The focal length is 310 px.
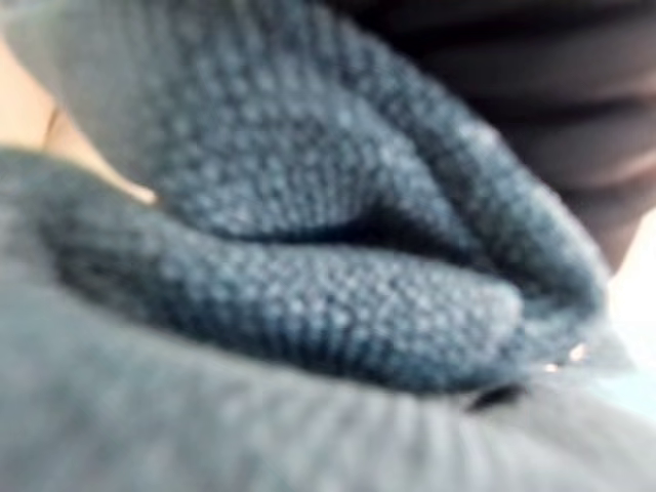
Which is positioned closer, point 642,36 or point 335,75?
point 335,75

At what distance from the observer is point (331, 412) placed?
0.039 metres

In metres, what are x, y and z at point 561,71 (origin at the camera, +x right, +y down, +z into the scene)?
(0.059, -0.048, 0.080)

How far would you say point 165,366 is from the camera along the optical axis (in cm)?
3.7

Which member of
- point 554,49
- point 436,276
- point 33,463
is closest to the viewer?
point 33,463

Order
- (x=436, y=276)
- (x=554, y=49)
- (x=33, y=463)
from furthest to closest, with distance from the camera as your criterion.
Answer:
(x=554, y=49), (x=436, y=276), (x=33, y=463)

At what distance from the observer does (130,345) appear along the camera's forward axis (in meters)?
0.038

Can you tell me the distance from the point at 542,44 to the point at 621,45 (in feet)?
0.073

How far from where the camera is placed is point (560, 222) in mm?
52

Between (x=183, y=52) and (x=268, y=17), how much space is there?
1.3cm

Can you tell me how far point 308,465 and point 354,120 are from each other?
0.044m

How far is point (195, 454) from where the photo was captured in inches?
1.28

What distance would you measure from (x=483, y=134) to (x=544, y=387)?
5.2 cm

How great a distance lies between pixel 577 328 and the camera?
58 millimetres

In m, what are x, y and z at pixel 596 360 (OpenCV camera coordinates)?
(0.068, 0.027, 0.080)

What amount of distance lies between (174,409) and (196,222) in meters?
0.028

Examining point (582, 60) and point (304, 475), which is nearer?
point (304, 475)

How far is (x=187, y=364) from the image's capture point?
0.038 metres

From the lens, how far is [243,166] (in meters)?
0.049

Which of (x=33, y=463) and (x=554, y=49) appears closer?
(x=33, y=463)

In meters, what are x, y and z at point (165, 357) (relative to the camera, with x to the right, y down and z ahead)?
(-0.021, 0.013, 0.038)

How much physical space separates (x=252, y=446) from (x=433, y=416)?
24 mm

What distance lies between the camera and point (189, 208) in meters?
0.049
